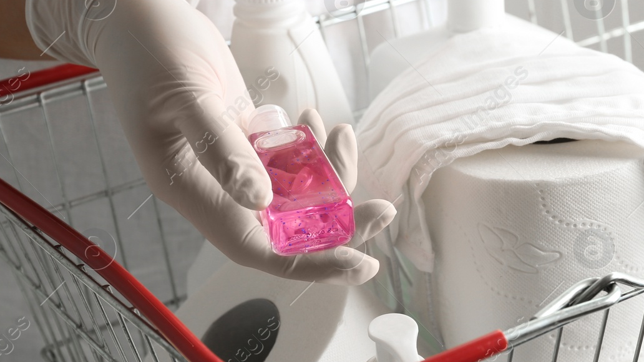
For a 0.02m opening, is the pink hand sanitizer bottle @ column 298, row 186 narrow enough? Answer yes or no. no
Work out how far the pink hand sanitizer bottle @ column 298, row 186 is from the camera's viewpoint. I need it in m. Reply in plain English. Looking through the camera, the pink hand sanitizer bottle @ column 298, row 186 is about 0.542m away.
